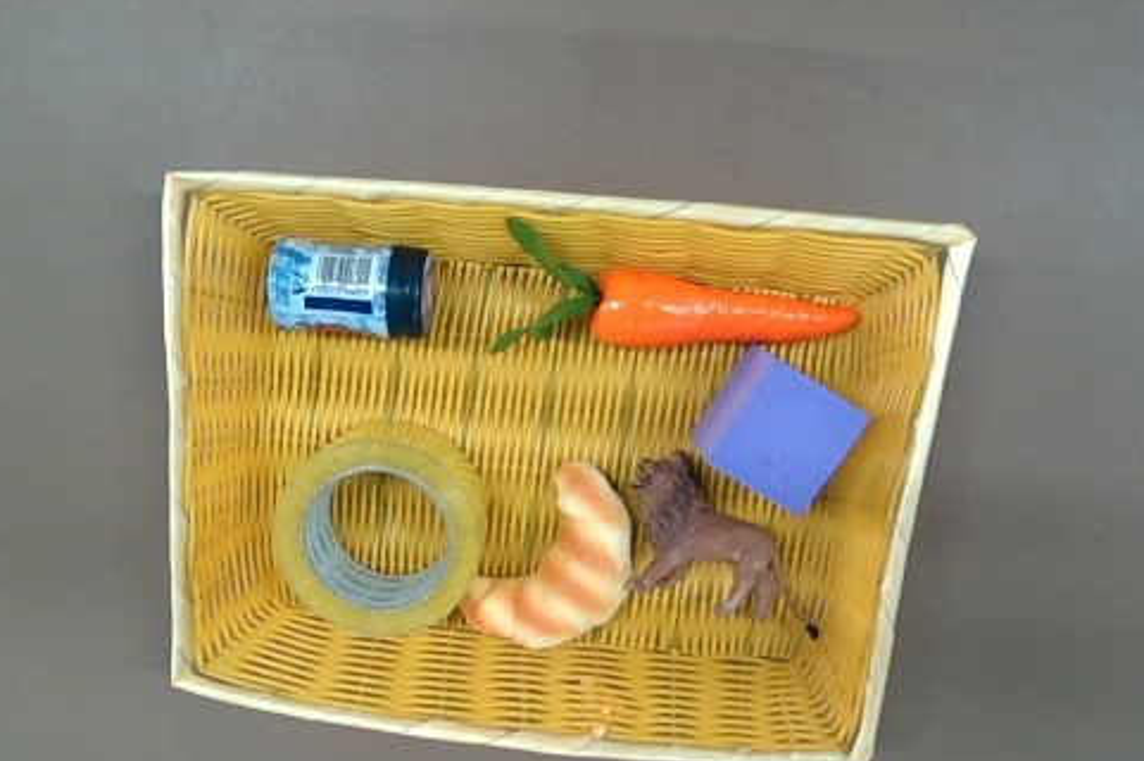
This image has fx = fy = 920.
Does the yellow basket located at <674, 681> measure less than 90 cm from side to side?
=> Yes
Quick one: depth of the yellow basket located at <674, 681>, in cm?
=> About 53.5 cm
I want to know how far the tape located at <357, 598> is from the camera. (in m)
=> About 0.508 m
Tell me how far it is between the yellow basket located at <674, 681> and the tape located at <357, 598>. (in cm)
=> About 18.7 cm
